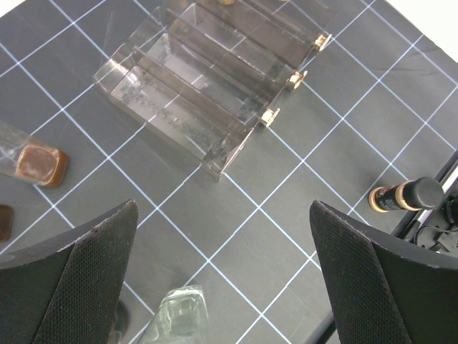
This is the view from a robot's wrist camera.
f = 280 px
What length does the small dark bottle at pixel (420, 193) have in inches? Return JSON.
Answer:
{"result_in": 4.1}
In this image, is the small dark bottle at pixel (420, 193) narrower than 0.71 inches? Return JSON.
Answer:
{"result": false}
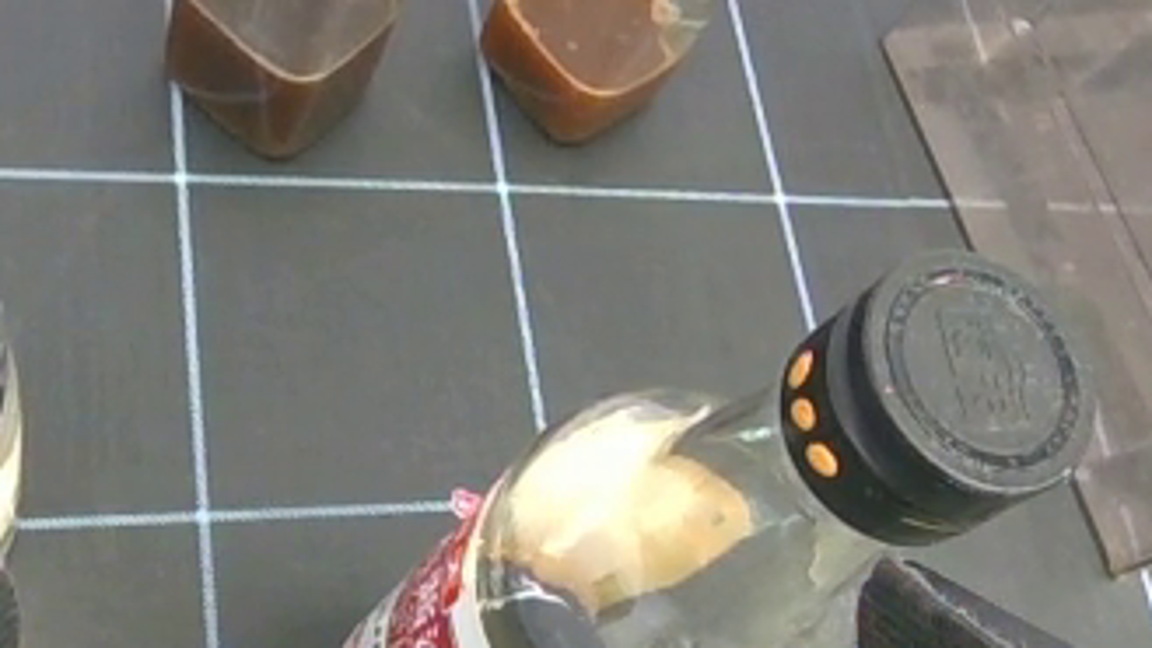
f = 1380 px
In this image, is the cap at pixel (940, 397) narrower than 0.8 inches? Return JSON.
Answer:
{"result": false}
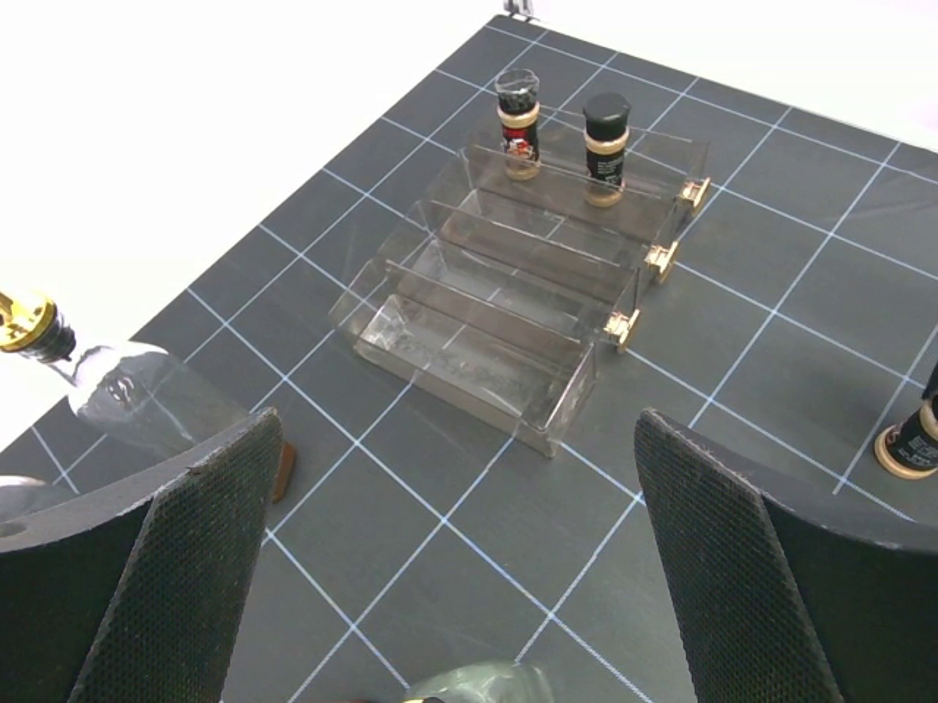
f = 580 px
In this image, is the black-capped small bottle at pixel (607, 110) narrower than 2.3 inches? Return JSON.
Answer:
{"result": true}
